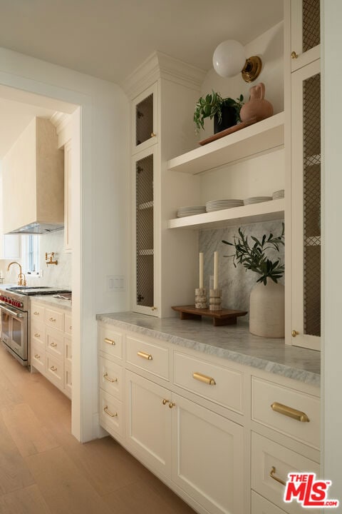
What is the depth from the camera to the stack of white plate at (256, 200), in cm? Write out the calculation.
Opposite edges: (243, 201), (272, 197)
Physical size across the line of sight: about 15.4 cm
Size in the image = sqrt((272 - 243)^2 + (201 - 197)^2) = 29 px
Focal length: about 360 px
Depth = focal length * physical size / size in the image = 360 * 15.4 / 29 = 191.2 cm
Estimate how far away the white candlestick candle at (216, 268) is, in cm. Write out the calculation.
Opposite edges: (216, 251), (215, 289)
Physical size across the line of sight: about 22.9 cm
Size in the image = sqrt((216 - 215)^2 + (289 - 251)^2) = 38 px
Depth = focal length * physical size / size in the image = 360 * 22.9 / 38 = 216.9 cm
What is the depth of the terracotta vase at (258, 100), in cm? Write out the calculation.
Opposite edges: (259, 83), (259, 121)
Physical size across the line of sight: about 20.2 cm
Size in the image = 121 - 83 = 38 px
Depth = focal length * physical size / size in the image = 360 * 20.2 / 38 = 191.4 cm
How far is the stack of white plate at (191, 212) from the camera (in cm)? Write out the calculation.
Opposite edges: (176, 214), (206, 208)
Physical size across the line of sight: about 19.9 cm
Size in the image = sqrt((206 - 176)^2 + (214 - 208)^2) = 31 px
Depth = focal length * physical size / size in the image = 360 * 19.9 / 31 = 231.1 cm
